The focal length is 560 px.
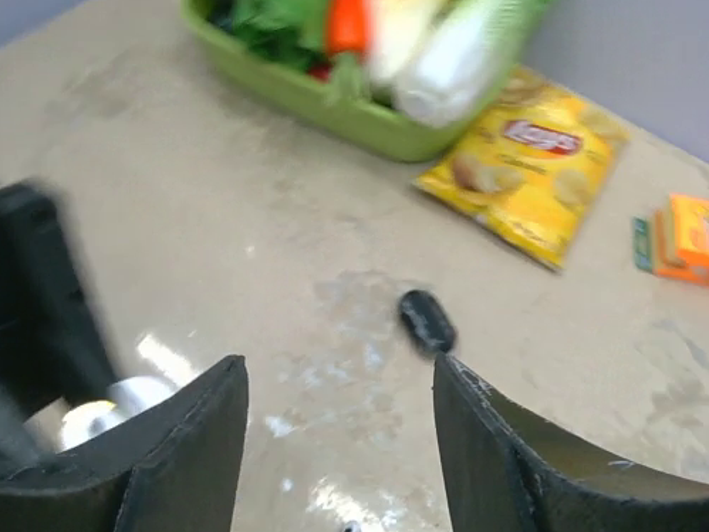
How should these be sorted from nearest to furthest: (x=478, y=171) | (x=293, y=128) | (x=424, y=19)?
(x=424, y=19) → (x=478, y=171) → (x=293, y=128)

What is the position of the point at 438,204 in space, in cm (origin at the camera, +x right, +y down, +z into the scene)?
(8.8, -6.4, 59.6)

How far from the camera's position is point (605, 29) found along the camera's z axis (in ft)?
2.15

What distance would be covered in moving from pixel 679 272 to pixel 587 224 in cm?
10.2

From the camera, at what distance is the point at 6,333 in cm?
21.4

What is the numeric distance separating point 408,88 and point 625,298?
0.971 feet

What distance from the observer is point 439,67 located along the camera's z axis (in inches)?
19.59

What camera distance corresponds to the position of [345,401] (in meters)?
0.47

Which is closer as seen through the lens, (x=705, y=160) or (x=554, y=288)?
(x=554, y=288)

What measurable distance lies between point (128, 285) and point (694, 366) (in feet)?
1.75

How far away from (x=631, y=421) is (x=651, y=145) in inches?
14.12

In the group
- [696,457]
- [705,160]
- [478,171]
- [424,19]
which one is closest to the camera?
[696,457]

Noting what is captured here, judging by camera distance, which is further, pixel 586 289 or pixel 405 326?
pixel 586 289

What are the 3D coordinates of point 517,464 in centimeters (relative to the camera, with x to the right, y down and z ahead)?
(2.3, 2.8, 7.6)

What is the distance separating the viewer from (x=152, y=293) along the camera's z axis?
50.6cm

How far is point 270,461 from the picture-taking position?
1.434 ft

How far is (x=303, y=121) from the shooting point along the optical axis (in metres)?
0.64

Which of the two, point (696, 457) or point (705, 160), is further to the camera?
point (705, 160)

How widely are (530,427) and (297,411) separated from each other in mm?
388

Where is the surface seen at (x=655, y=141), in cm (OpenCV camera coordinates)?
(36.4, -15.0, 68.6)

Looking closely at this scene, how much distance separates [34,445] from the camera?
0.18 meters

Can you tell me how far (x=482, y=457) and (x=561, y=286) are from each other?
1.638ft

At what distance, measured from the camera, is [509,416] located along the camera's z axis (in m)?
0.10
